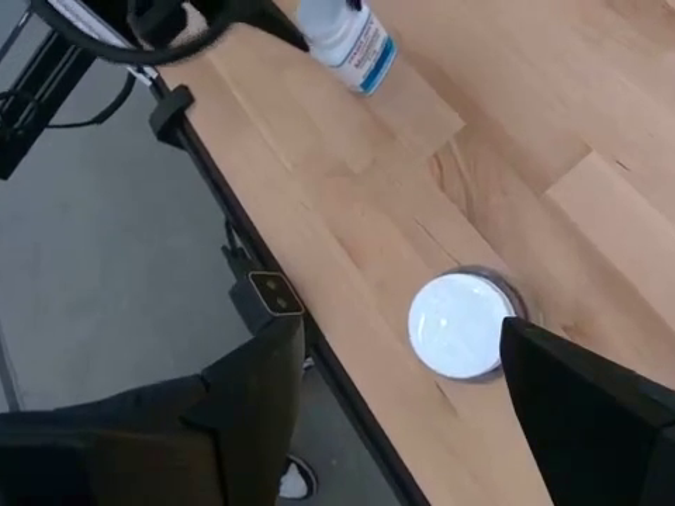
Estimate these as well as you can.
After spinning the image a full circle, would the white cap seen at (460, 308) lie right or left of centre? right
Does moving the white cap seen at (460, 308) rightward, as the camera sees it, eat into the gap between it and the blue-labelled white bottle seen at (350, 42)? no
Were the photo printed and hung upside down on a wall, which of the blue-labelled white bottle seen at (350, 42) or the white cap seen at (460, 308) would be seen nearer the ceiling? the white cap
